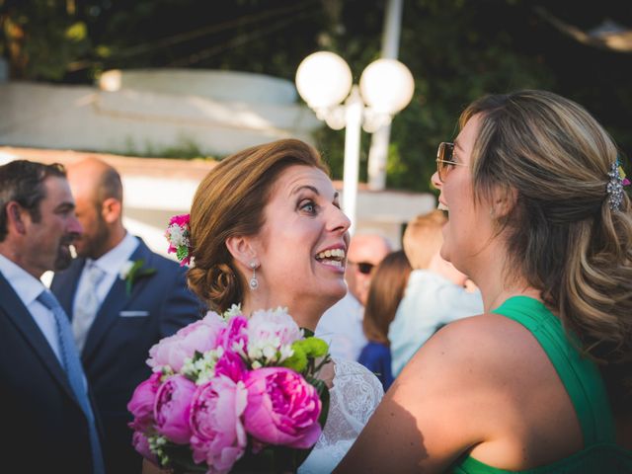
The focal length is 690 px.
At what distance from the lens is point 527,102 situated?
2.03 m

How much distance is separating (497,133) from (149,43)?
1230 centimetres

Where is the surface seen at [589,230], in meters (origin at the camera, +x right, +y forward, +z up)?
(0.77, 1.96, 0.02)

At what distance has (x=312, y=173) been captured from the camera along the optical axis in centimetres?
298

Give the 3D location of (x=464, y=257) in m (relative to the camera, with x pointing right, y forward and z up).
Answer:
(0.46, 2.12, -0.06)

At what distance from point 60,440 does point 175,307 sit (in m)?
1.32

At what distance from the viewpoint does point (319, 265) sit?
2818 mm

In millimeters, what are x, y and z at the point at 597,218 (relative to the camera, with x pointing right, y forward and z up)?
(809, 1984, 52)

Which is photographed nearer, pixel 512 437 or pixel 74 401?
pixel 512 437

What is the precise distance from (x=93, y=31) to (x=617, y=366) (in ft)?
42.7

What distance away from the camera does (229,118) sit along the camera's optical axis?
11102mm

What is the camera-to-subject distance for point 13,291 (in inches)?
142

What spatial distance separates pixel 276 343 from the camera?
175cm

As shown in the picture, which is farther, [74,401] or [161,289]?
[161,289]

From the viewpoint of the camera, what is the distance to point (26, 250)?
396 cm

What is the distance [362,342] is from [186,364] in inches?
140

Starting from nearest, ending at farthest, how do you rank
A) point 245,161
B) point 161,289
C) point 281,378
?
point 281,378, point 245,161, point 161,289

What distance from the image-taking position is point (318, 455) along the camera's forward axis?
8.46ft

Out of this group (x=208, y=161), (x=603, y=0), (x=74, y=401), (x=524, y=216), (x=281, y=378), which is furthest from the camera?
(x=603, y=0)

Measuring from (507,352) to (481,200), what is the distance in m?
0.50

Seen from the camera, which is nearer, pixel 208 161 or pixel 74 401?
pixel 74 401

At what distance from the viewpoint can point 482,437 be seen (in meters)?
1.77

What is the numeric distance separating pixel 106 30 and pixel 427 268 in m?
10.3
